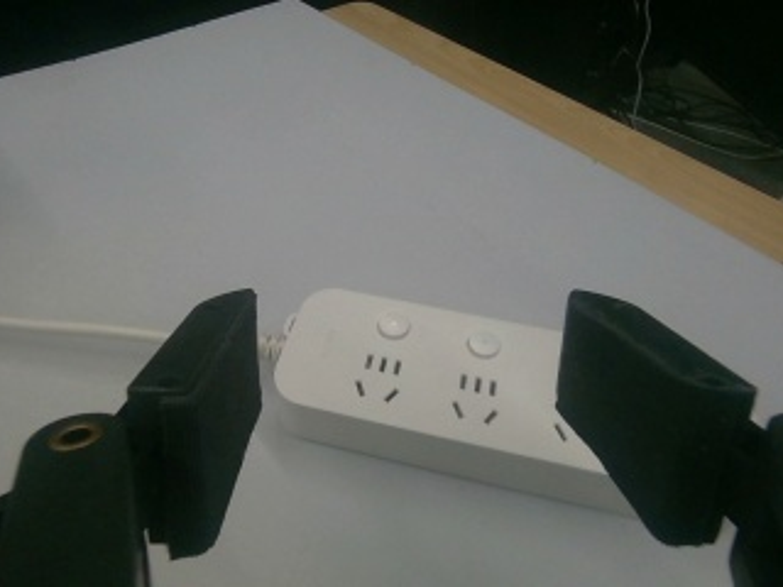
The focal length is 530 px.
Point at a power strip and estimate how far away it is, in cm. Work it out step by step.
Position in the image: (414, 385)
Opposite edges: (447, 471), (482, 318)
Size in pixels = sqrt((482 - 447)**2 + (471 - 318)**2) = 157 px
Physical size ~ 7.1 cm
Depth = focal length * physical size / size in pixels = 530 * 7.1 / 157 = 24.0 cm
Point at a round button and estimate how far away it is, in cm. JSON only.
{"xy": [483, 343], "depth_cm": 24.1}
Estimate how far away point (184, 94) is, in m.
0.451
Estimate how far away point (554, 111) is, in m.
0.458
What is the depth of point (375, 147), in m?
0.397
